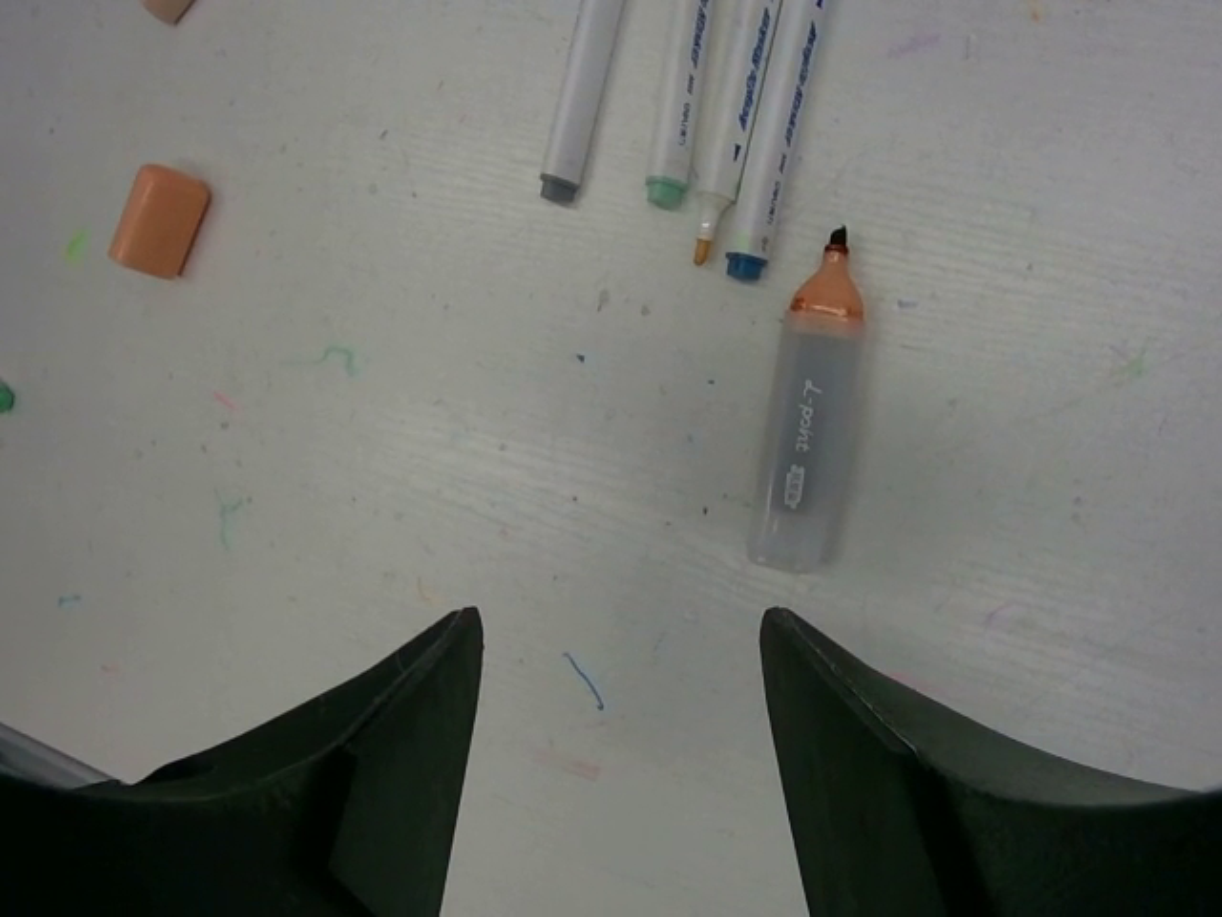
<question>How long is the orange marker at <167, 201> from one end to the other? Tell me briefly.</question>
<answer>Approximately 4.1 cm.</answer>
